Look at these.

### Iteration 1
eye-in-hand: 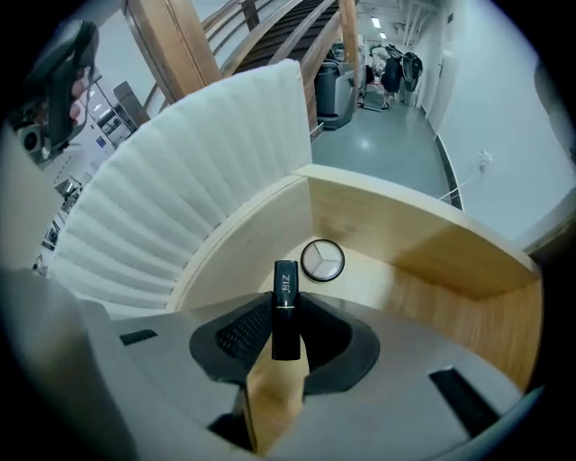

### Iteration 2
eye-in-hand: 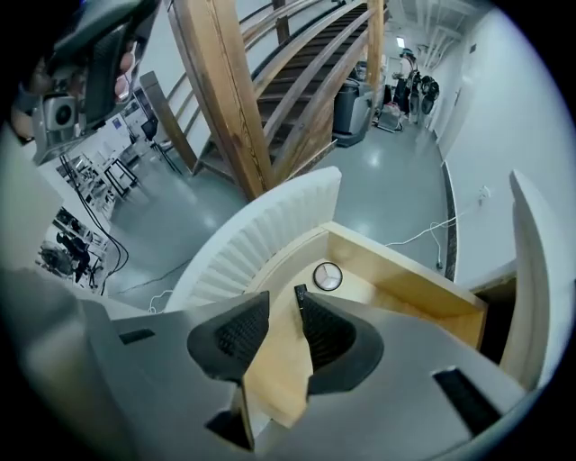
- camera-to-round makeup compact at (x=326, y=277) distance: 21.8 centimetres
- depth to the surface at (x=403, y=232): 78.1 centimetres
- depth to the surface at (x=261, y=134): 49.2 centimetres
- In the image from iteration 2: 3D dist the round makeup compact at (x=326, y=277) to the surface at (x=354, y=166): 131.0 centimetres
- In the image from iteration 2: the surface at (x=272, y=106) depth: 95.8 centimetres
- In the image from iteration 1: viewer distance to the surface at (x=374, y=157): 88.7 centimetres
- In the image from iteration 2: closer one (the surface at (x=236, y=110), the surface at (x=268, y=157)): the surface at (x=236, y=110)
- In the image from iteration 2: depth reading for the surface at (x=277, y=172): 91.1 centimetres
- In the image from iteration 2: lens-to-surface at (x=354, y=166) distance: 117.8 centimetres
